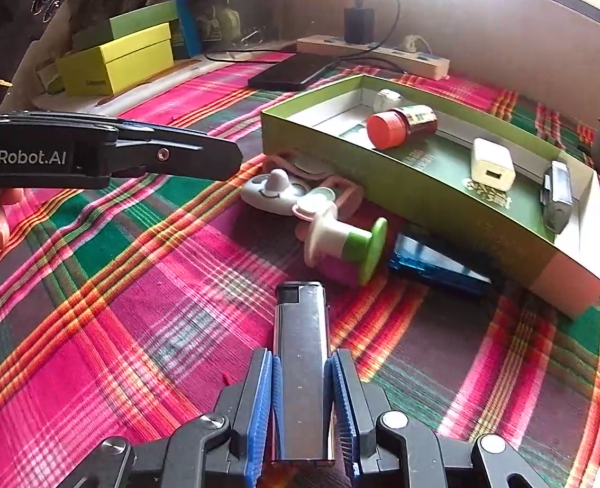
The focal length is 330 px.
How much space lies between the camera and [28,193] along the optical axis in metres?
0.254

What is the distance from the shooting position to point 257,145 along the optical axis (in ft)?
0.855

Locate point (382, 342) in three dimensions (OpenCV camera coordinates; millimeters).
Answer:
(37, 43, 137)

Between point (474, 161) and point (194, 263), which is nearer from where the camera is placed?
point (194, 263)

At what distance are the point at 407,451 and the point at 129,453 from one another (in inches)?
2.62

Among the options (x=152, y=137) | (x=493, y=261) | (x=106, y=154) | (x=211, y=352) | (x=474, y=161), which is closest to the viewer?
(x=106, y=154)

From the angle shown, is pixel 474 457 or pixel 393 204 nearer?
pixel 474 457

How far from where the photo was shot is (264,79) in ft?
1.202

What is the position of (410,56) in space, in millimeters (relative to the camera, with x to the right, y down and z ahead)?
(166, -288, 416)

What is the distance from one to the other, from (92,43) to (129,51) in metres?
0.110

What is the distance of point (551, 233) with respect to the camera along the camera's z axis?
18.1 cm

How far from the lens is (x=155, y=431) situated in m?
0.109

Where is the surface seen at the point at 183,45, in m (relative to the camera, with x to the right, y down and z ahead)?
(-0.234, -0.414, 0.549)

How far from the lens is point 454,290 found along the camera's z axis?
150 mm

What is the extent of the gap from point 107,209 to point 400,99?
0.865ft

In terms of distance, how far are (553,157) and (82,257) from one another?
0.369 metres

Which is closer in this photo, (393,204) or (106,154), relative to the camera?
(106,154)

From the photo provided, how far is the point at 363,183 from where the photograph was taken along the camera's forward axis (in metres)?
0.192

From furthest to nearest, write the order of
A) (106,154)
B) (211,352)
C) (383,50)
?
(383,50), (211,352), (106,154)

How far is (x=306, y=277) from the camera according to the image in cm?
16.4

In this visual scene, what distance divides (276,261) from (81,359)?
0.117m

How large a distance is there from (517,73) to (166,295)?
58.5 cm

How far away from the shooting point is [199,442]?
0.211ft
